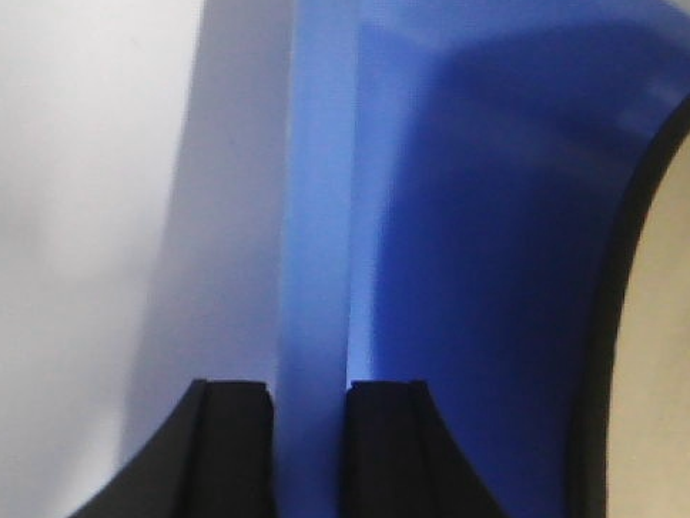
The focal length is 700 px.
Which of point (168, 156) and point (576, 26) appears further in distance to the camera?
point (576, 26)

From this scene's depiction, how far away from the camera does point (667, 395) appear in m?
0.193

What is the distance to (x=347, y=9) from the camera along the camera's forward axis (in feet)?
0.371

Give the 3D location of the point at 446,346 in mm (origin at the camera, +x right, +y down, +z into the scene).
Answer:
(28, 24, 197)

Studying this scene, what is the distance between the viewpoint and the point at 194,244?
17.6 centimetres

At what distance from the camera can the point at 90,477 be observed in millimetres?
157

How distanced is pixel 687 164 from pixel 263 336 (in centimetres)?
10.8

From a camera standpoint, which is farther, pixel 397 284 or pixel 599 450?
pixel 397 284

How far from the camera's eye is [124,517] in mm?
70

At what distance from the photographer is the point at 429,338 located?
0.636 feet

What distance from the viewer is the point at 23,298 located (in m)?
0.153

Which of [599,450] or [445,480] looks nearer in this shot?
[445,480]

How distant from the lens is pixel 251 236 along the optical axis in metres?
0.183

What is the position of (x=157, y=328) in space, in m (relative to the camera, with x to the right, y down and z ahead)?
(-0.045, 0.017, 0.169)

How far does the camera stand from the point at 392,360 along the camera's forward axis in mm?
184

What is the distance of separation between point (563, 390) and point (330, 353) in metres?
0.142

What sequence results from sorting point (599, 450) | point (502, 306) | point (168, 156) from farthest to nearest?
point (502, 306) > point (168, 156) > point (599, 450)

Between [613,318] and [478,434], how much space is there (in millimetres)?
79

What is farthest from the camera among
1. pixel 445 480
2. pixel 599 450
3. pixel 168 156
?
pixel 168 156

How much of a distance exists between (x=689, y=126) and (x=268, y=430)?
113 mm

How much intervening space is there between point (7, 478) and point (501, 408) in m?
0.129

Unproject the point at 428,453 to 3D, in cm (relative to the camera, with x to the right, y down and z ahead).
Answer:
(1.0, 2.3, 8.6)
